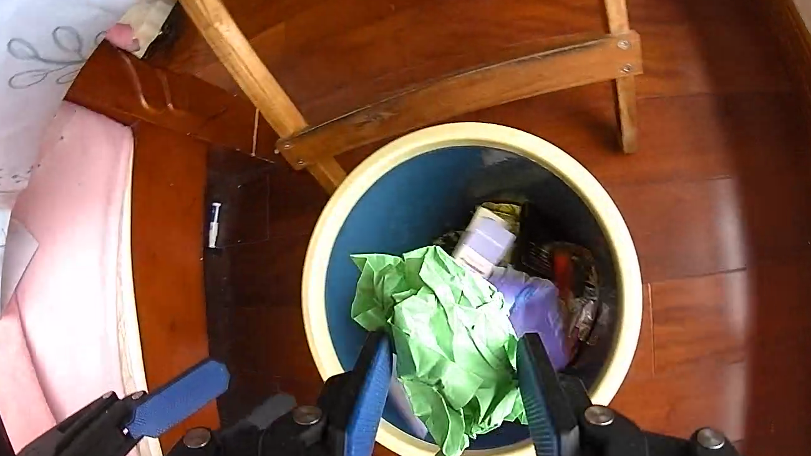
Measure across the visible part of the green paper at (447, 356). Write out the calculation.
Physical size: about 6.6 cm
Edge pixels: (405, 253), (479, 434)
Apparent size = sqrt((479 - 405)^2 + (434 - 253)^2) = 196 px
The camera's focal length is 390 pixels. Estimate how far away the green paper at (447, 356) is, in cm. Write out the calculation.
Distance = focal length * physical size / apparent size = 390 * 6.6 / 196 = 13.1 cm
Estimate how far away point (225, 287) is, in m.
0.683
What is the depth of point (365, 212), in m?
0.310
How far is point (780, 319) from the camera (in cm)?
38.8
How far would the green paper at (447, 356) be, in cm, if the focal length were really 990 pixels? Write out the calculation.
Distance = focal length * physical size / apparent size = 990 * 6.6 / 196 = 33.3 cm
